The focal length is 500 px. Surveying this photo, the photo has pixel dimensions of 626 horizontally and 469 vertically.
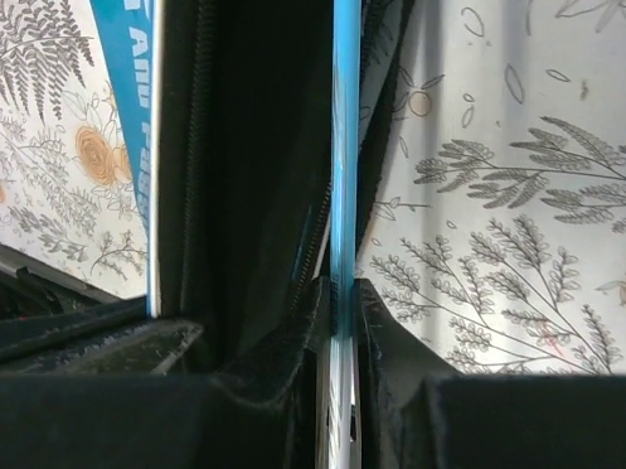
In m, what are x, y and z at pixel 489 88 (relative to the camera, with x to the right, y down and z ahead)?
(0.060, -0.050, 0.163)

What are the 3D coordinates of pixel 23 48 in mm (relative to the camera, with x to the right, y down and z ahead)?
(-185, -119, 324)

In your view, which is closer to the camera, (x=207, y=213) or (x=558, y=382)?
(x=558, y=382)

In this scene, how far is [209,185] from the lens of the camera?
150mm

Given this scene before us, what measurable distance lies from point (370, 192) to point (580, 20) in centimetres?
9.7

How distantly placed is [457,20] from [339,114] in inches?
2.64

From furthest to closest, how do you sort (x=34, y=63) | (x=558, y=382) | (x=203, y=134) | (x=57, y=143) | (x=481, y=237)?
(x=57, y=143), (x=34, y=63), (x=481, y=237), (x=203, y=134), (x=558, y=382)

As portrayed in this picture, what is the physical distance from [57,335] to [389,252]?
13.0 centimetres

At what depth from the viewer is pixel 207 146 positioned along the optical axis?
0.462 feet

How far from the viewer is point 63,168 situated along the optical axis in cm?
35.5

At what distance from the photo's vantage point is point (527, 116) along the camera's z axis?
0.160 m

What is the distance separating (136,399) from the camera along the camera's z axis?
0.111 ft

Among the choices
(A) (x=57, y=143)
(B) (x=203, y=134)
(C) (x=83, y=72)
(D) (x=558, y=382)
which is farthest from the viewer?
(A) (x=57, y=143)

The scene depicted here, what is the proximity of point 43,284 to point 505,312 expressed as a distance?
0.407 m

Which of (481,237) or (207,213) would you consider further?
(481,237)

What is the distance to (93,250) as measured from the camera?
0.378 m

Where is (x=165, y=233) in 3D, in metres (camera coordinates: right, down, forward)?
(-0.043, 0.000, 0.148)

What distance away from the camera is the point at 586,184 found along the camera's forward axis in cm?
15.7

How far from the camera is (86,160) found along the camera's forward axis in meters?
0.333

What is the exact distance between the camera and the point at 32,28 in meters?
0.309

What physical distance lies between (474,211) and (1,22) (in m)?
0.324

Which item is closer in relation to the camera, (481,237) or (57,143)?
(481,237)
